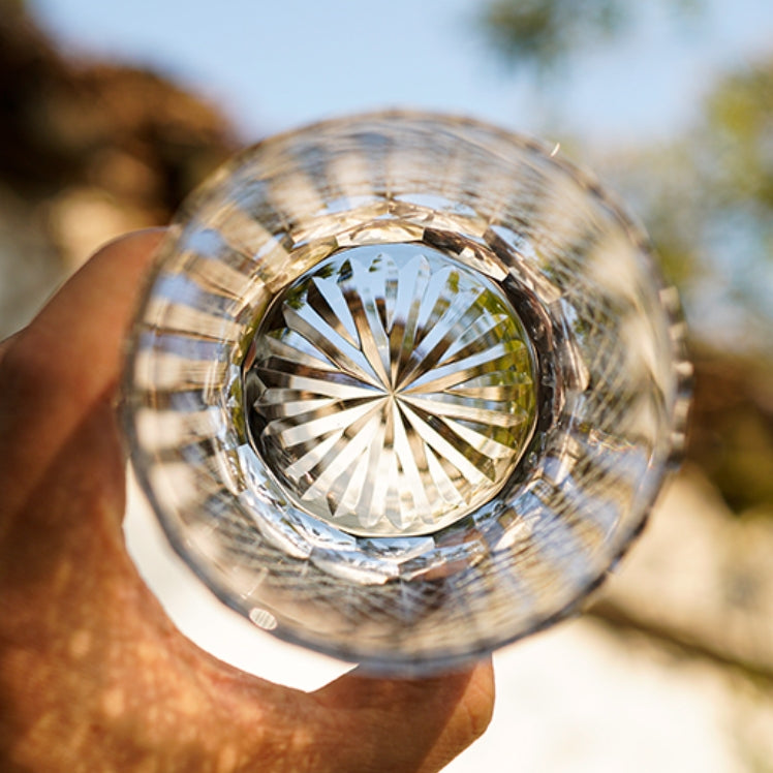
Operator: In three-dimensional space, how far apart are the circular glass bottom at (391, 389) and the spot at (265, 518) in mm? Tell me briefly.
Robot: Roughly 35 mm.
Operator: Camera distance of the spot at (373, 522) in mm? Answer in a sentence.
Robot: That's 197 mm.
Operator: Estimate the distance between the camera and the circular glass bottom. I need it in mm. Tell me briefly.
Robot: Depth: 209 mm.
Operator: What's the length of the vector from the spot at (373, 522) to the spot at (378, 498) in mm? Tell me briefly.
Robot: 4 mm or so.
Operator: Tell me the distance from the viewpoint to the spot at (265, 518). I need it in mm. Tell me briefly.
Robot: 189 mm, roughly.
